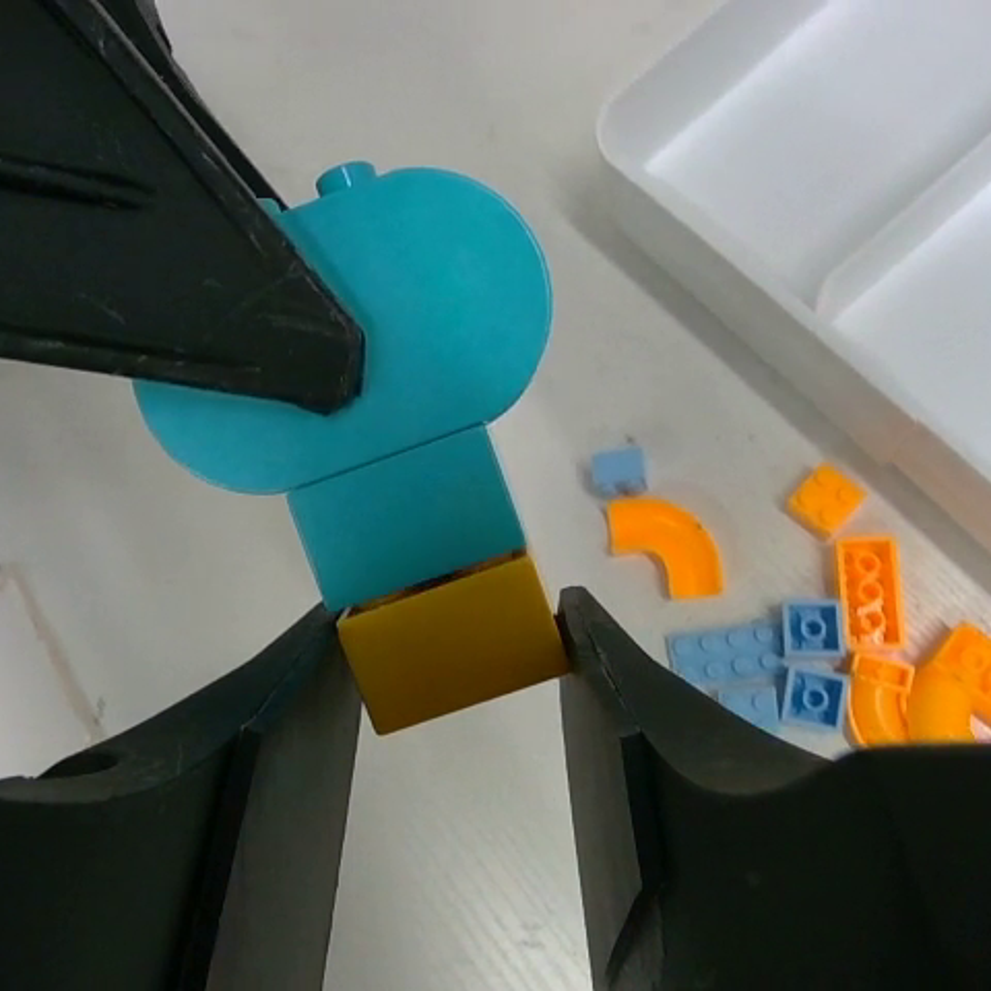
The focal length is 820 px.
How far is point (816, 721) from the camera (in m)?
0.224
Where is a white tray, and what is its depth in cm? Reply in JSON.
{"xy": [897, 186], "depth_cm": 26.2}
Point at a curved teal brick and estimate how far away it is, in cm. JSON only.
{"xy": [434, 263], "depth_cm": 11.5}
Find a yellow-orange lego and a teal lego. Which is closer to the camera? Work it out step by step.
Yellow-orange lego: pixel (824, 500), depth: about 23.8 cm
Teal lego: pixel (420, 515), depth: about 12.1 cm
Compare the depths: 12.1 < 23.8
Closer to the camera: teal lego
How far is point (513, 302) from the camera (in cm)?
11.6
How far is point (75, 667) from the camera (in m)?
0.298
